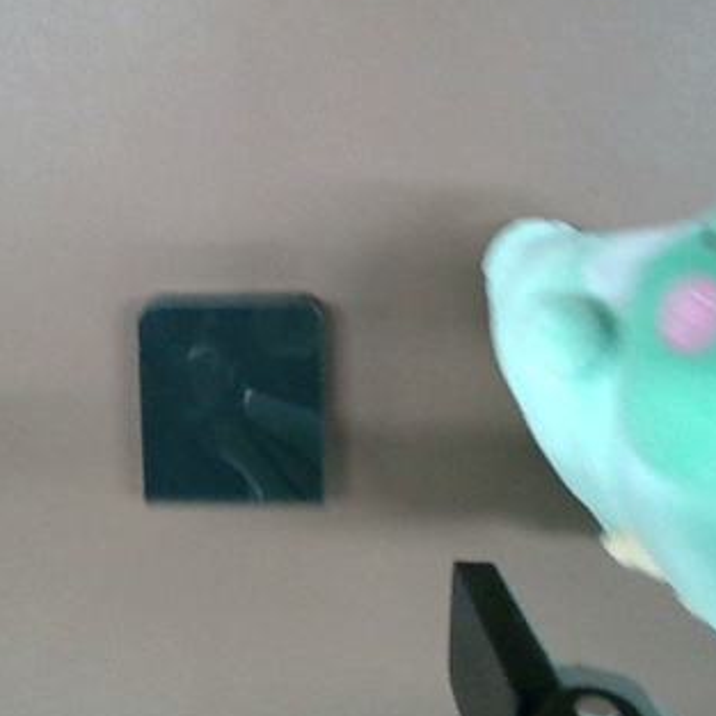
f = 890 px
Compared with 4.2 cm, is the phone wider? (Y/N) Y
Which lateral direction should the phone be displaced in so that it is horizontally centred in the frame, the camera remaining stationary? right
